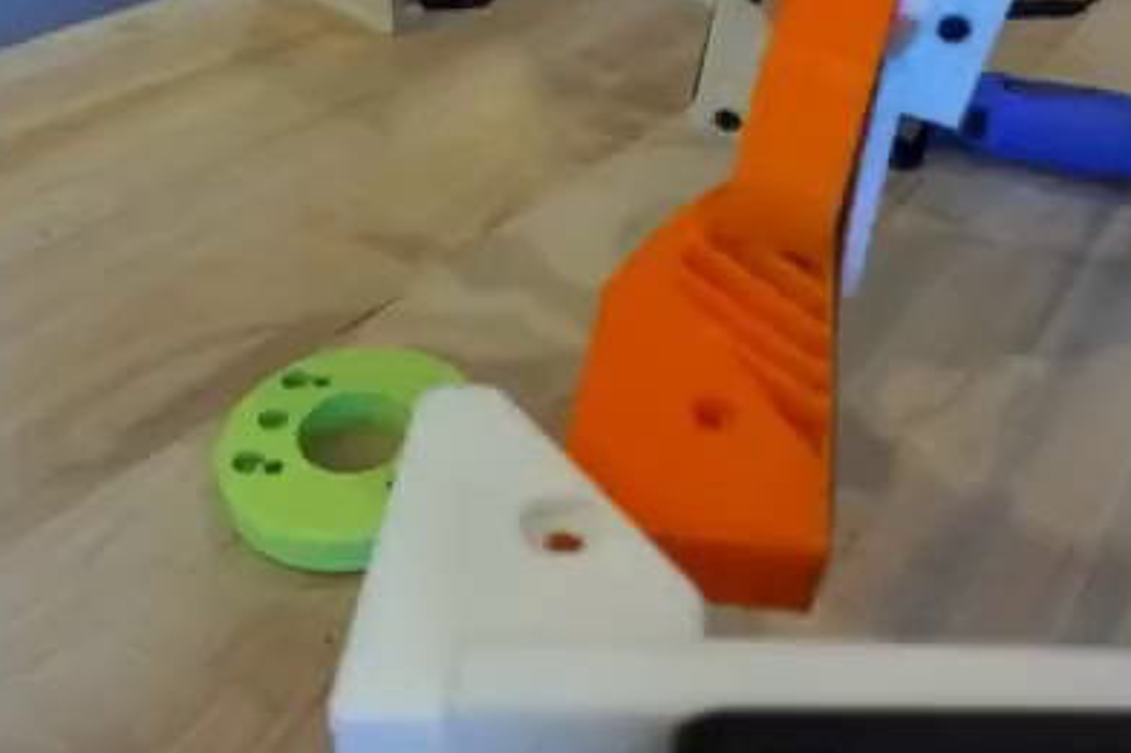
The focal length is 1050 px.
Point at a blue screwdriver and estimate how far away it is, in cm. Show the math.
Location: (1080, 131)
Endpoints: (1085, 178), (1099, 89)
Apparent size = √((1099 - 1085)² + (178 - 89)²) = 90 px
Actual size ≈ 4.5 cm
Depth = focal length × actual size / apparent size = 1050 × 4.5 / 90 = 52.5 cm
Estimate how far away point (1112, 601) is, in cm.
34.5
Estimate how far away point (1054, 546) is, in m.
0.36
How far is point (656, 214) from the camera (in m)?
0.50
